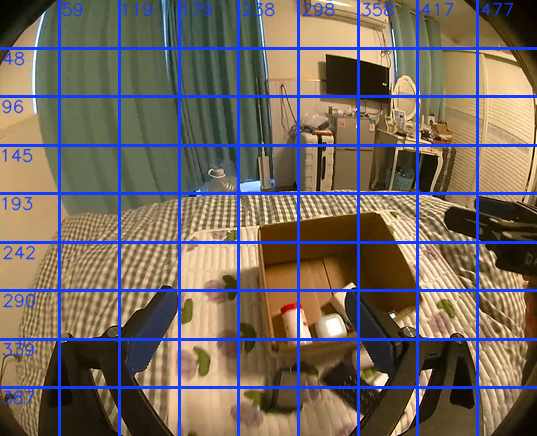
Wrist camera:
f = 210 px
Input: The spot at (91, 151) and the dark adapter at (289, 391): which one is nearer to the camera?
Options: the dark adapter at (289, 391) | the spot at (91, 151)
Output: the dark adapter at (289, 391)
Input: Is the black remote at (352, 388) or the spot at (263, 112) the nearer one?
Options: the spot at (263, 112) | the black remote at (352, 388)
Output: the black remote at (352, 388)
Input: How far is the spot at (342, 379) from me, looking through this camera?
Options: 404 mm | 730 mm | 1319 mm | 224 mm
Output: 224 mm
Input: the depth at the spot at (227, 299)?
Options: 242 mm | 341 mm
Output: 341 mm
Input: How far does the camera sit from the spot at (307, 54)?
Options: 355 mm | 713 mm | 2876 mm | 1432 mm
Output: 1432 mm
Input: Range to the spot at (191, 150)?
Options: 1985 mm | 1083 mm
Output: 1985 mm
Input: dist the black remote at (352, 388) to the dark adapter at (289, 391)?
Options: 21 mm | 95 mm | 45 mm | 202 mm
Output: 95 mm
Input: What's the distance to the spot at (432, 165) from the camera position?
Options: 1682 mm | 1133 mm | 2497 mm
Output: 1682 mm
